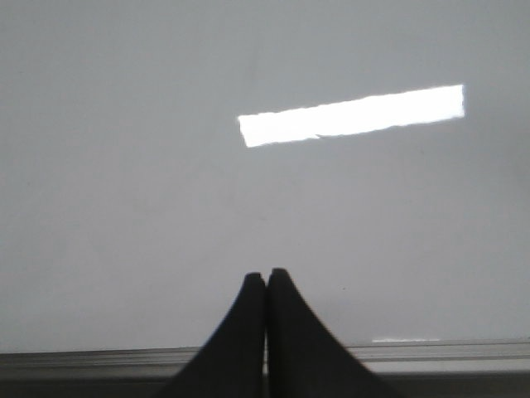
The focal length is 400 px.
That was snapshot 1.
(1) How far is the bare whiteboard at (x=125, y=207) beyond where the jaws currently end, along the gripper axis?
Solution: Roughly 196 mm ahead of the tips.
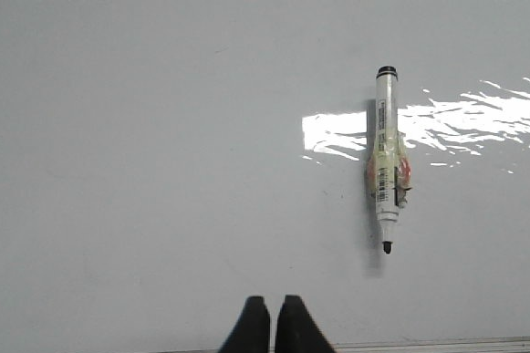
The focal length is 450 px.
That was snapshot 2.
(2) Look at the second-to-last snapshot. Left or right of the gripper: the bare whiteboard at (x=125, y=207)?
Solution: Left, no doubt.
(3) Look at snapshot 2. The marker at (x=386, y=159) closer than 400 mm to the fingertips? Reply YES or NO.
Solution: YES
